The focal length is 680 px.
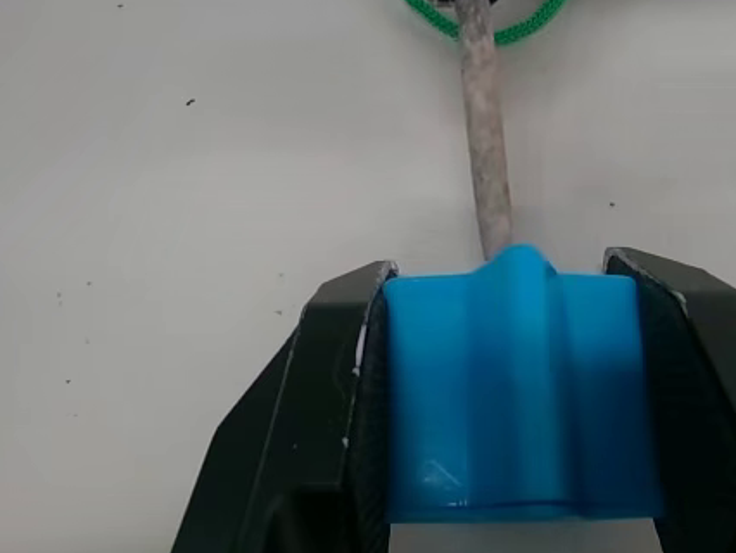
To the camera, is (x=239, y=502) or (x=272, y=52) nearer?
(x=239, y=502)

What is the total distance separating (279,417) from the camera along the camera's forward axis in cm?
6.7

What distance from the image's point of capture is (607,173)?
10.4 cm

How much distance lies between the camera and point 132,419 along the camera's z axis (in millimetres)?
103

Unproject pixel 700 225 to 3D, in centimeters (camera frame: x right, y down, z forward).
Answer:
(5.1, -0.8, 9.9)

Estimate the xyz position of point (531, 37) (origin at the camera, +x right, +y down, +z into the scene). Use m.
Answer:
(0.029, -0.042, 0.114)

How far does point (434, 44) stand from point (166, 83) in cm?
4.8

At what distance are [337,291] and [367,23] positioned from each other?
0.060 meters

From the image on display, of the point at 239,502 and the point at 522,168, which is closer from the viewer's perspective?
the point at 239,502

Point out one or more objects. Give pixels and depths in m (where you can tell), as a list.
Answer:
- blue flower-shaped block (515, 389): 0.073 m
- lace (553, 2)

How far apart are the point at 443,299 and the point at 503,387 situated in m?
0.014

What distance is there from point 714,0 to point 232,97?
8.8 centimetres

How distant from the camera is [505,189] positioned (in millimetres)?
94

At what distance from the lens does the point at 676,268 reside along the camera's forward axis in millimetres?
82

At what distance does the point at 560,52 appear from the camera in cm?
11.2

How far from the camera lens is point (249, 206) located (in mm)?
112

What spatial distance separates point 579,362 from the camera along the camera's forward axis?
78mm

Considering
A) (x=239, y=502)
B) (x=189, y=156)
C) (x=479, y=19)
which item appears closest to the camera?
(x=239, y=502)
